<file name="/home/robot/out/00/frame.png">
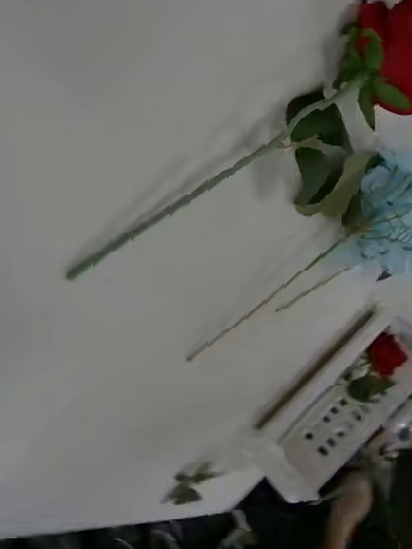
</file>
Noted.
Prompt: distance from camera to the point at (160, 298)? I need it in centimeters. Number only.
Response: 39.3

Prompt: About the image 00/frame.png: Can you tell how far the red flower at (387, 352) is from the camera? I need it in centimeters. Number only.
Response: 87.1

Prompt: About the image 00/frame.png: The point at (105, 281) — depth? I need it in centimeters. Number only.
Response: 33.3

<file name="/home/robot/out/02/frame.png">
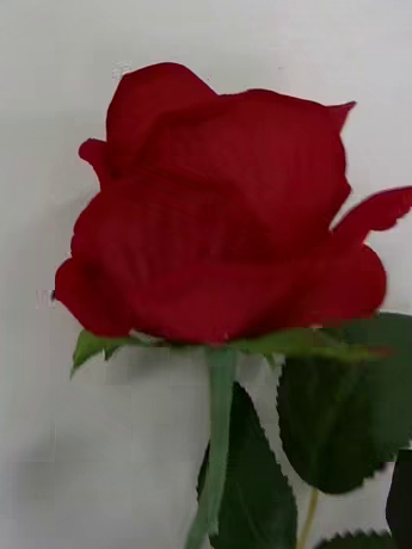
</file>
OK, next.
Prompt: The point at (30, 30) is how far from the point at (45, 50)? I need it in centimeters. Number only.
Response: 0.9

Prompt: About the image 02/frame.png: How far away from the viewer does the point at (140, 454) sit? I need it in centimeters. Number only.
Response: 15.1

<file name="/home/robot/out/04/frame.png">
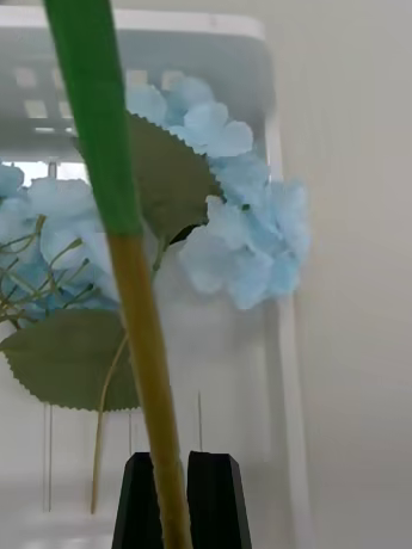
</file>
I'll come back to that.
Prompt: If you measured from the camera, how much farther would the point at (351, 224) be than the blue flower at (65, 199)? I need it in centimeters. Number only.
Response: 10.3

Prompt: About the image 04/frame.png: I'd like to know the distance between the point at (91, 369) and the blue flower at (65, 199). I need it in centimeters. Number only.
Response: 12.1

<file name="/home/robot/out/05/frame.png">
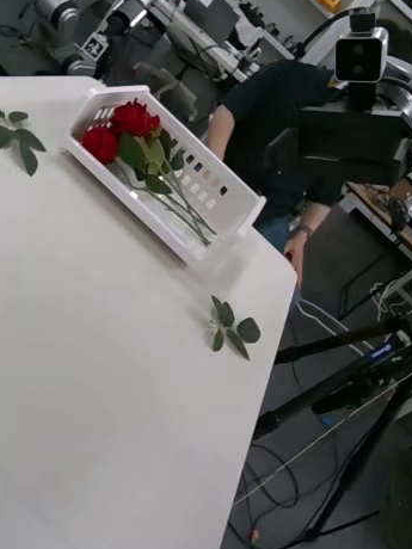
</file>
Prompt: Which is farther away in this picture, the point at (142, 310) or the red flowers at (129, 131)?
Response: red flowers at (129, 131)

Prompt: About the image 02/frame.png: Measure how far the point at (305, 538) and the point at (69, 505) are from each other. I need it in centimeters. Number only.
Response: 7.9

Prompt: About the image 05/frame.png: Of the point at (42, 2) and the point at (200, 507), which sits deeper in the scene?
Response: point at (42, 2)

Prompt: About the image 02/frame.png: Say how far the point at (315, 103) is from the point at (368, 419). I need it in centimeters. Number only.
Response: 11.3

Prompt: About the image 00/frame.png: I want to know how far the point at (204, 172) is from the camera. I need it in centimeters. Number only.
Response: 32.7

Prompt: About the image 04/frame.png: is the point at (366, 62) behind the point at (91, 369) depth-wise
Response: Yes.

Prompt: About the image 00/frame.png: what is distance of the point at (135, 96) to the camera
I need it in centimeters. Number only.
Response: 24.8

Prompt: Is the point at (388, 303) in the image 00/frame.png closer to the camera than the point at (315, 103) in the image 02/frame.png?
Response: No.

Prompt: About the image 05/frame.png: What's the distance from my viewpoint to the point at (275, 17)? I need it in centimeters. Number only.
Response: 534.3

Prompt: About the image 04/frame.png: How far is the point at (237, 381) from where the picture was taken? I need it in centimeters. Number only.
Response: 36.8

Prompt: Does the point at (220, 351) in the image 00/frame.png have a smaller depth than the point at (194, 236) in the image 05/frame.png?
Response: Yes.

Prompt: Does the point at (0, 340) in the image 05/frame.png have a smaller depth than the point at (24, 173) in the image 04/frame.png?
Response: No.

